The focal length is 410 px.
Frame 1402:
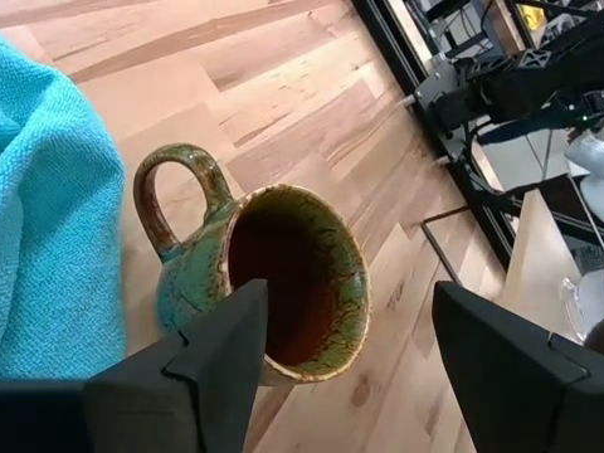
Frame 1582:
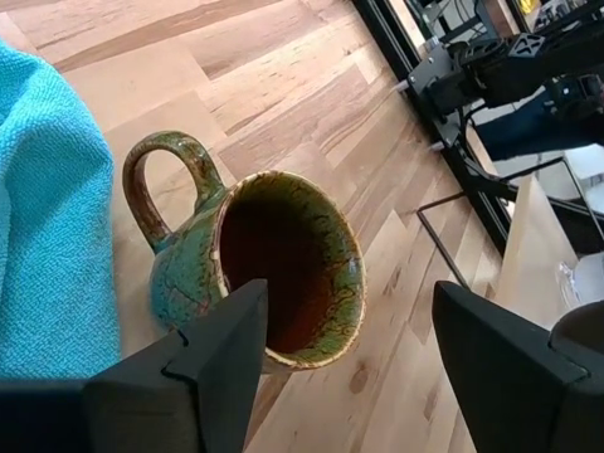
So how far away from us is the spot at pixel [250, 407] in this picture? about 9.0 cm
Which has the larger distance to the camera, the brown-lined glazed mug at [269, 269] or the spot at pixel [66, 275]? the brown-lined glazed mug at [269, 269]
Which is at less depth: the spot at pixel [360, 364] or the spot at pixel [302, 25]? the spot at pixel [360, 364]
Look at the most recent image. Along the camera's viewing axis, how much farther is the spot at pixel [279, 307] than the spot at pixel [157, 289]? about 4.3 cm
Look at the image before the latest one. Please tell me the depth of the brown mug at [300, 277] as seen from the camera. about 26.7 cm
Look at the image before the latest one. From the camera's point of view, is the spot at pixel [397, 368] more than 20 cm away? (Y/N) Y
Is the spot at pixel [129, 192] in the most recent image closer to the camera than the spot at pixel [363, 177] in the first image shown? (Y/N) Y
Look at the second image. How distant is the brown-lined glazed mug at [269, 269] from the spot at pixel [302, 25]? about 33.3 cm
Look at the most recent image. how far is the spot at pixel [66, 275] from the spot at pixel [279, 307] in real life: about 12.3 cm
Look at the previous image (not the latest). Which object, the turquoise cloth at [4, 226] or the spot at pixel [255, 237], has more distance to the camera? the spot at pixel [255, 237]
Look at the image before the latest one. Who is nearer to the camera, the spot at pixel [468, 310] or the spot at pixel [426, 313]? the spot at pixel [468, 310]
